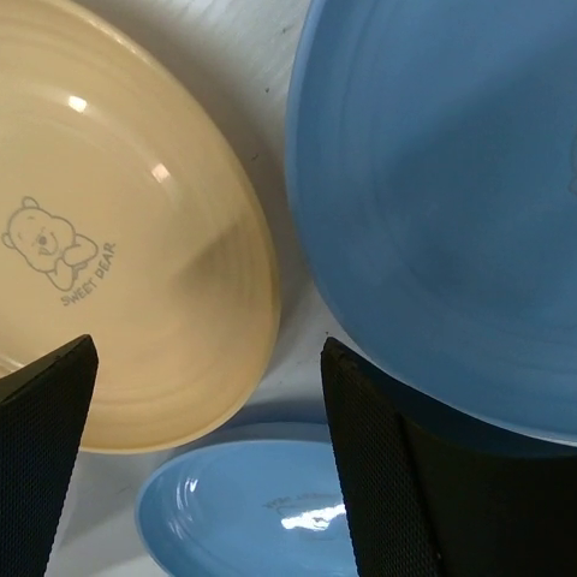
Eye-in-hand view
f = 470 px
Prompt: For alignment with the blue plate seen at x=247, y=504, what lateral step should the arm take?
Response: 1.7 centimetres to the right, more or less.

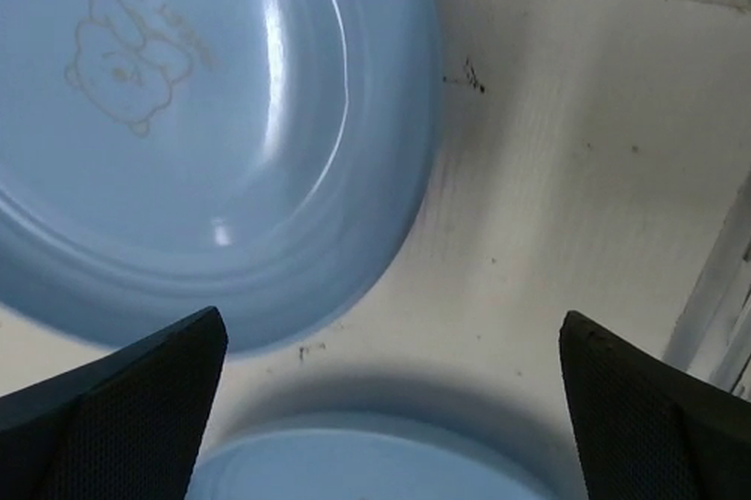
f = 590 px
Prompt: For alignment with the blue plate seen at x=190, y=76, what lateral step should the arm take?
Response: 6.2 centimetres to the left, more or less.

